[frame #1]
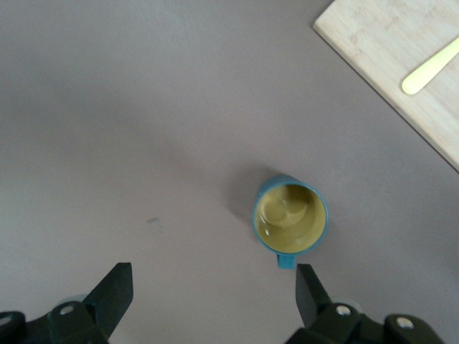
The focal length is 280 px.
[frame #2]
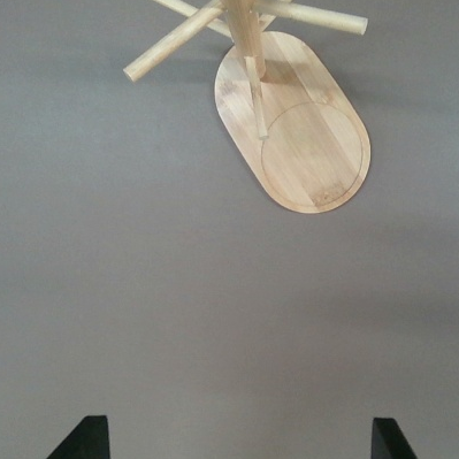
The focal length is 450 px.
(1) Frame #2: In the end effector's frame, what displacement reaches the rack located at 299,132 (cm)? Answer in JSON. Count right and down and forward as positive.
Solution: {"right_cm": 4.6, "down_cm": -19.7, "forward_cm": 37.7}
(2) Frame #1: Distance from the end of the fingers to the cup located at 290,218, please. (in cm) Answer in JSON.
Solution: {"result_cm": 24.8}
